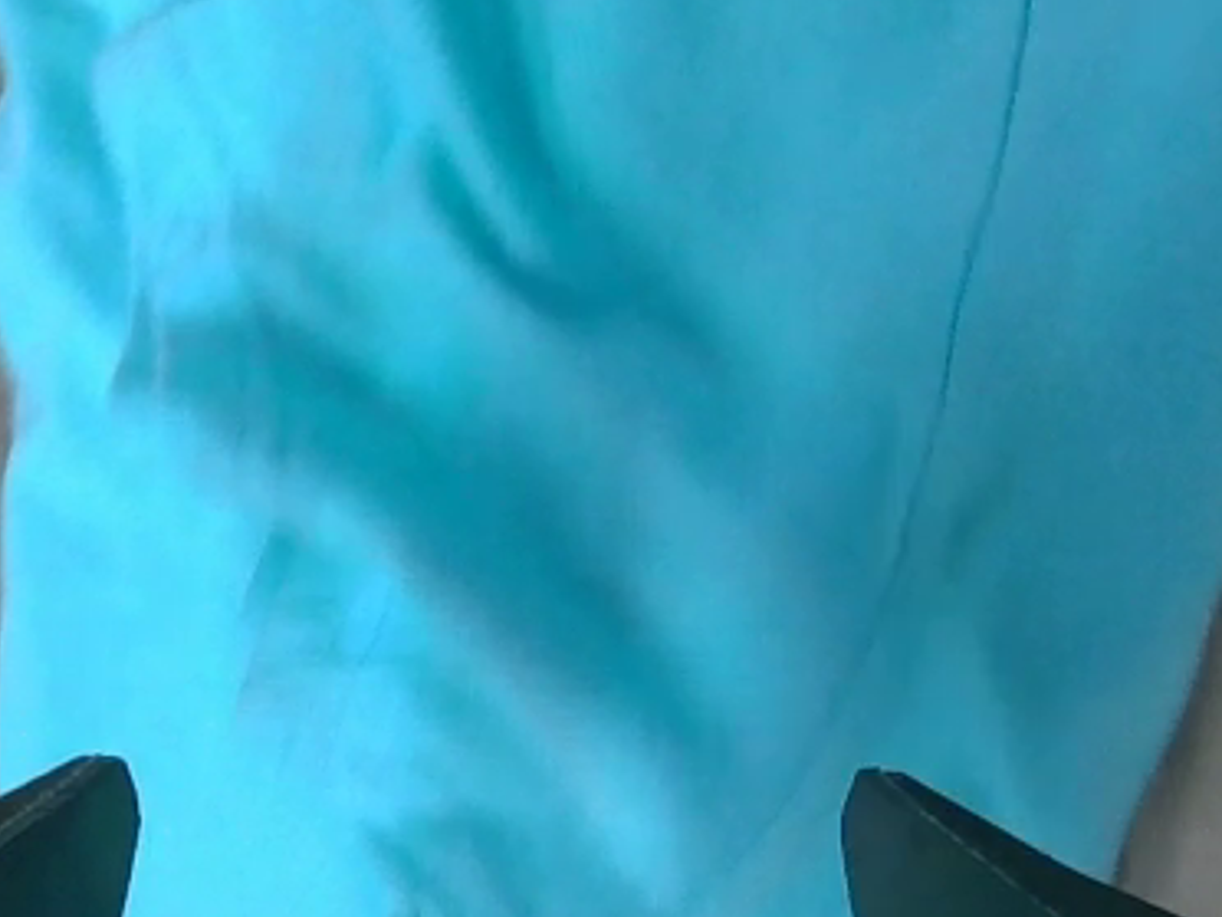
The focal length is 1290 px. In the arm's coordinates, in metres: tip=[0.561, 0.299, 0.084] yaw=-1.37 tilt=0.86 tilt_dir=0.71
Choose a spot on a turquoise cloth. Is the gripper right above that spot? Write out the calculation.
Turquoise cloth: pixel (655, 336)
Spot straight below the gripper: (643, 710)
Error right in the image: about 0.002 m
Error up in the image: about 0.054 m
Image right, in the arm's axes = (cos(yaw), sin(yaw)) = (cos(-1.37), sin(-1.37)) = (0.199, -0.980)
Image up, in the arm's axes = (-sin(yaw), cos(yaw)) = (0.980, 0.199)
Move = error right * image right + error up * image up = 0.002 * (0.199, -0.980) + 0.054 * (0.980, 0.199) = (0.053, 0.009) m
Goal = tip + move = (0.561, 0.299) + (0.053, 0.009) = (0.614, 0.308) m
Length of the move = sqrt(0.053^2 + 0.009^2) = 0.054 m
Lined up (within 0.02 m)? 0.054 >= 0.02, so no
